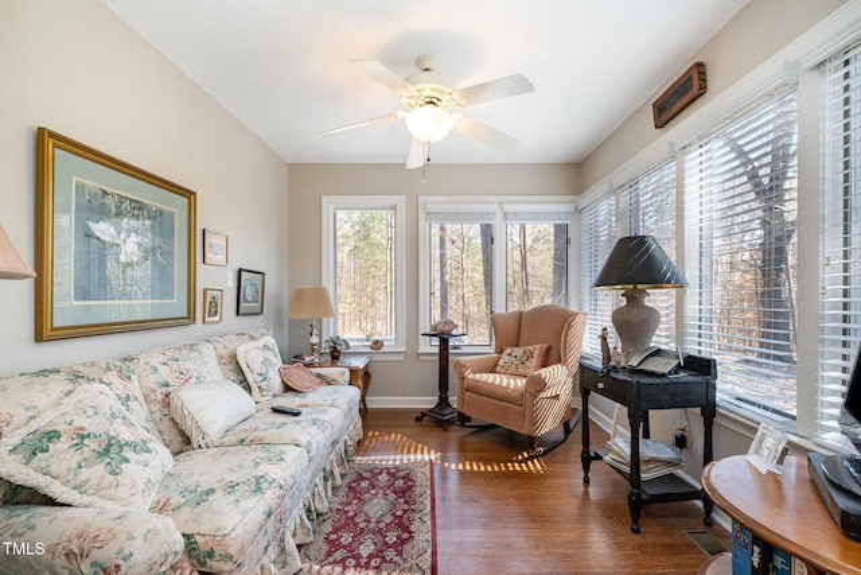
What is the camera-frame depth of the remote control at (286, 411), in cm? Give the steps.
Opposite edges: (270, 407), (301, 413)
True span parallel to the image plane ≈ 18.6 cm
Apparent span = sqrt((301 - 270)^2 + (413 - 407)^2) = 32 px
Focal length ≈ 380 px
Depth = focal length * true span / apparent span = 380 * 18.6 / 32 = 220.9 cm
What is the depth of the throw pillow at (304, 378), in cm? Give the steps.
Opposite edges: (281, 365), (314, 389)
True span parallel to the image plane ≈ 30.4 cm
Apparent span = sqrt((314 - 281)^2 + (389 - 365)^2) = 41 px
Depth = focal length * true span / apparent span = 380 * 30.4 / 41 = 281.8 cm
